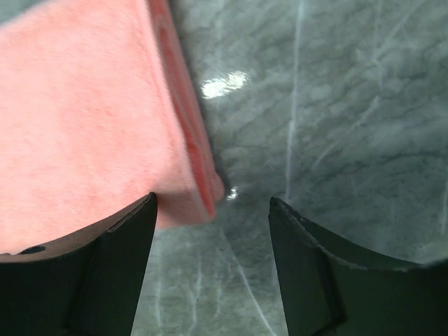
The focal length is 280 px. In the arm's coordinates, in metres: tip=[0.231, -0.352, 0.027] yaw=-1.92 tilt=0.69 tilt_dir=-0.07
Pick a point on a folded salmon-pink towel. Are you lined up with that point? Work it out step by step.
Folded salmon-pink towel: pixel (85, 119)
Spot straight below the gripper: (212, 202)
Gap right in the image ≈ -0.072 m
Gap up in the image ≈ 0.044 m
Image right, in the arm's axes = (cos(yaw), sin(yaw)) = (cos(-1.92), sin(-1.92)) = (-0.342, -0.940)
Image up, in the arm's axes = (-sin(yaw), cos(yaw)) = (0.940, -0.342)
Move = gap right * image right + gap up * image up = -0.072 * (-0.342, -0.940) + 0.044 * (0.940, -0.342) = (0.066, 0.053) m
Target = tip + move = (0.231, -0.352) + (0.066, 0.053) = (0.297, -0.299) m
Distance to move = sqrt(0.066^2 + 0.053^2) = 0.085 m
Lined up (within 0.02 m)? 0.085 >= 0.02, so no
